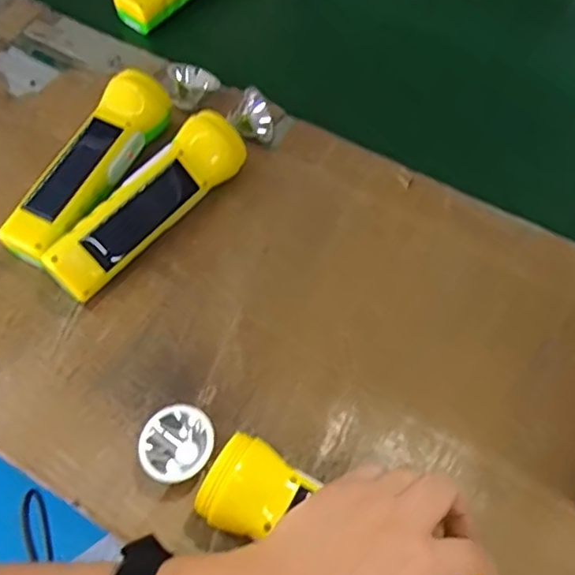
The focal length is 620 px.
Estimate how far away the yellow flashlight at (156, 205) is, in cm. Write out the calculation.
Edges: (61, 286), (232, 126)
True size ≈ 17.1 cm
Apparent size = √((232 - 61)² + (286 - 126)²) = 234 px
Distance = focal length × true size / apparent size = 620 × 17.1 / 234 = 45.3 cm
